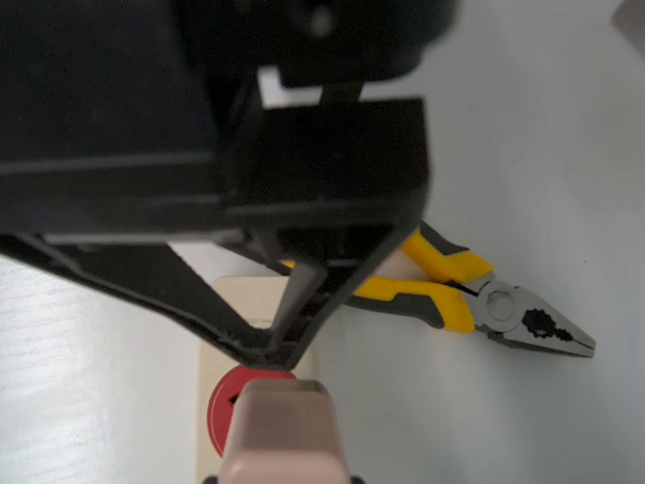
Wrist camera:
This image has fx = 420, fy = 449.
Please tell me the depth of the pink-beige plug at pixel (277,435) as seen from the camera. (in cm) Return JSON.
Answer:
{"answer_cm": 8.4}
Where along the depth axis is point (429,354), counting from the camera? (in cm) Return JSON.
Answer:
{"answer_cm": 19.2}
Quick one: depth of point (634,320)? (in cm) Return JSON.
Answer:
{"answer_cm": 21.2}
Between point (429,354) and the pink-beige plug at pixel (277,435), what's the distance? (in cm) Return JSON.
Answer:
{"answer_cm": 12.2}
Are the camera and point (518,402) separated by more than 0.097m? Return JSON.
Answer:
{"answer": true}
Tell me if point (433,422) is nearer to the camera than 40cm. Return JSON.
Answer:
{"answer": true}
